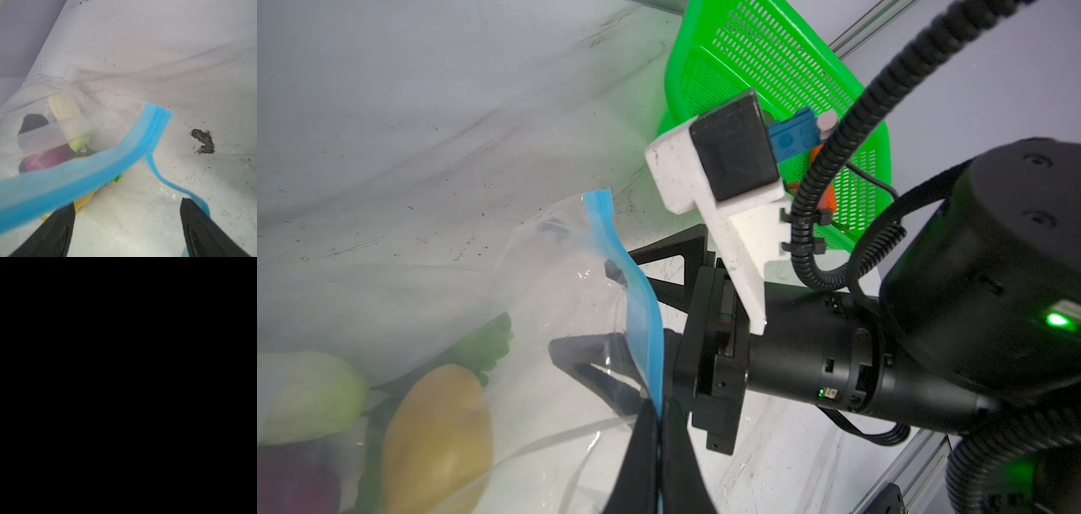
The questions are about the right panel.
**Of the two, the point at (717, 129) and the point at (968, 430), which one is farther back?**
the point at (968, 430)

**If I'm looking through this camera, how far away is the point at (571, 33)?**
13.0 in

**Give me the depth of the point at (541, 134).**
11.6 in

